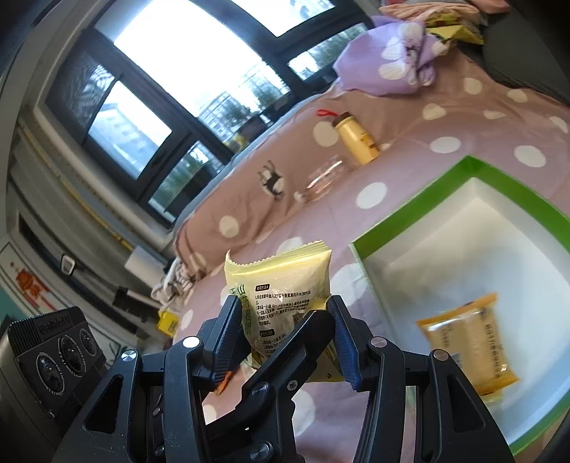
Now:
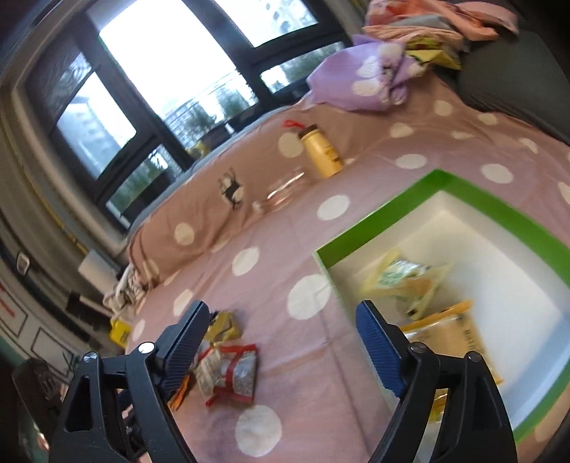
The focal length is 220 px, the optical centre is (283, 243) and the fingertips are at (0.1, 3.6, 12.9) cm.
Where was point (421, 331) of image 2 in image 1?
[445, 324]
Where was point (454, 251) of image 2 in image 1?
[487, 241]
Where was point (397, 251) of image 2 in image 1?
[432, 240]
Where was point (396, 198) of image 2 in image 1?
[428, 187]
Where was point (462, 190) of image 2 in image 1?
[493, 177]
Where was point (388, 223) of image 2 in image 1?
[422, 212]
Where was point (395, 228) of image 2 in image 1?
[430, 216]
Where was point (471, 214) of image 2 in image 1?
[503, 203]
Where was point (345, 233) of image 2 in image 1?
[379, 223]
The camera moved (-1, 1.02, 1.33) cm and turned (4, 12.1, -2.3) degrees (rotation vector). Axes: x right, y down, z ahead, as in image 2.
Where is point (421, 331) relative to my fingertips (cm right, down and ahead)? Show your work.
Same point in image 1: (445, 324)
Lens distortion: too large to triangulate
Depth by eye ≈ 14.0 cm
Right of the camera ≈ 11.1 cm
Down from the camera ≈ 7.0 cm
From the fingertips = (right, down, depth) - fingertips = (11.1, 7.0, 14.0) - (0.1, 3.6, 12.9) = (11.0, 3.4, 1.1) cm
Between the fingers? no
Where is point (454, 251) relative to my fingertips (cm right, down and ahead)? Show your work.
Same point in image 1: (487, 241)
Lens distortion: too large to triangulate
Depth by eye ≈ 21.0 cm
Right of the camera ≈ 20.9 cm
Down from the camera ≈ 1.0 cm
From the fingertips = (right, down, depth) - fingertips = (20.9, 1.0, 21.0) - (0.1, 3.6, 12.9) = (20.8, -2.6, 8.1) cm
Between the fingers? no
